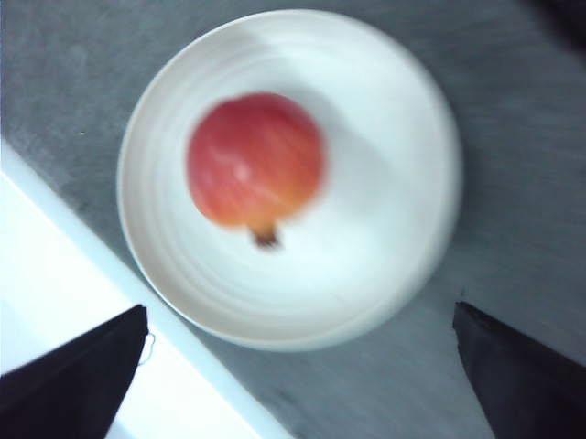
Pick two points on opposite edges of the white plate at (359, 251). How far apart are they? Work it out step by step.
Physical span ≈ 20.6 cm
Edge pixels: (118, 180), (460, 180)
Apparent span = 460 − 118 = 342 px
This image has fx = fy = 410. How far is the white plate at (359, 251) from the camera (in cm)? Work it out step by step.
Depth = focal length × physical span ÷ apparent span = 410 × 20.6 ÷ 342 = 24.7 cm
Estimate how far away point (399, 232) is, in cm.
25.2
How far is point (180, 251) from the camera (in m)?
0.27
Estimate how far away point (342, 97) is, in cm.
24.6
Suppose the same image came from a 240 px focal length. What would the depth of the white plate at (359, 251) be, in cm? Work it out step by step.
Depth = focal length × physical span ÷ apparent span = 240 × 20.6 ÷ 342 = 14.5 cm
